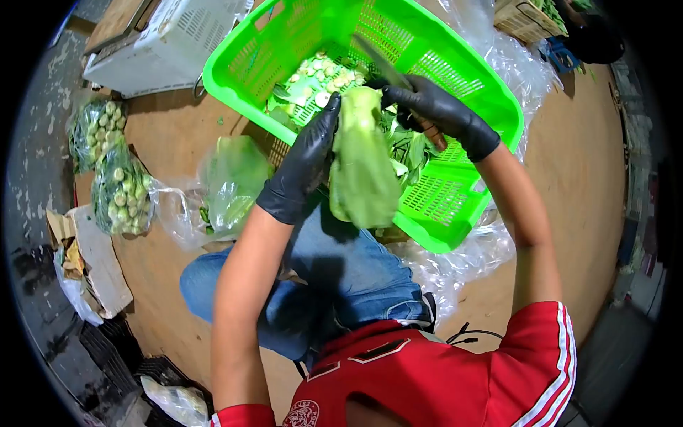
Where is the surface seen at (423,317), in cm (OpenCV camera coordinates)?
(17.6, 21.5, 39.5)

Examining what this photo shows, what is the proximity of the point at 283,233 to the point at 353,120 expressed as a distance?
160 millimetres

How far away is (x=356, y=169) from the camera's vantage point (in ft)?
0.79

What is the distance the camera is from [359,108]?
24.6 centimetres

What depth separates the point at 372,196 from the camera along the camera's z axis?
0.770 ft

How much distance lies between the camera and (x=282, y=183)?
229 mm

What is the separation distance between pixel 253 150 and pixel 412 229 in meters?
0.52

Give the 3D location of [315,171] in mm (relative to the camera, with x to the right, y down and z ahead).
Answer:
(-26, -47, 239)

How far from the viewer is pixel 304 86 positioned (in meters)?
0.66

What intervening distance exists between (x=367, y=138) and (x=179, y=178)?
0.78 m

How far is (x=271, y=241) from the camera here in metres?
0.25

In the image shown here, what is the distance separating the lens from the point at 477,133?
211mm

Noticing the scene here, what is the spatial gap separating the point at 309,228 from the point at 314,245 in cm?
3.5

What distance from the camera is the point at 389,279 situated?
448 millimetres

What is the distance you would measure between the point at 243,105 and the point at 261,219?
0.24m

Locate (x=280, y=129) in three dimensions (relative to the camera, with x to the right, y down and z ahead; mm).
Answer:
(-101, -146, 352)

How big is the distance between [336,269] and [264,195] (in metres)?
0.25

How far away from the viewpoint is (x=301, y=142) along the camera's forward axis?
226mm
